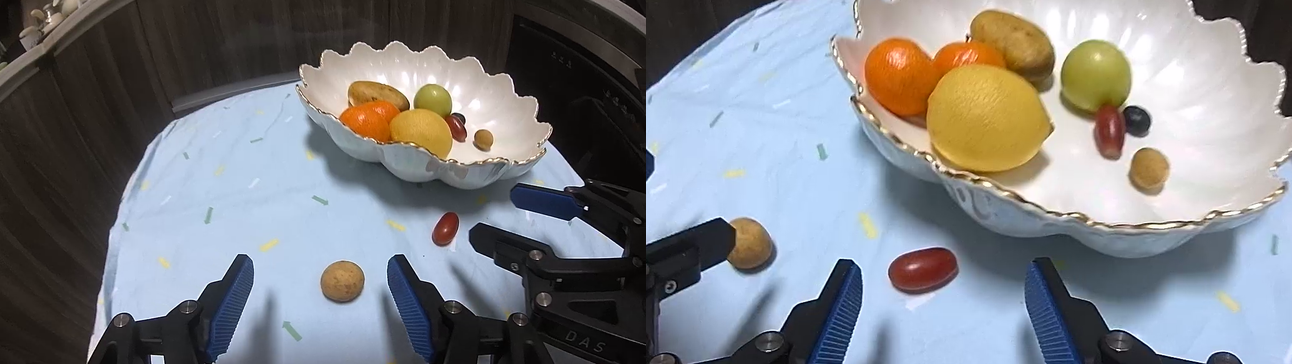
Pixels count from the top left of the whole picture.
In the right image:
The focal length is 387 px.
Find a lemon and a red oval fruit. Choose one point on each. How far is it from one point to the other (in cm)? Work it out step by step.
Lemon: pixel (987, 118), depth ~ 17.5 cm
Red oval fruit: pixel (922, 268), depth ~ 16.2 cm
Offset across the image ~ 7.2 cm
Depth offset = 17.5 - 16.2 = 1.3 cm
Total distance = sqrt(offset across the image**2 + depth offset**2) = sqrt(7.2**2 + 1.3**2) = 7.3 cm
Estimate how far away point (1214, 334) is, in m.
0.134
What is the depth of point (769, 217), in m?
0.195
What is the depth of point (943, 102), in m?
0.181
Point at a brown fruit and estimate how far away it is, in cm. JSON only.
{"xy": [749, 242], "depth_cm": 16.5}
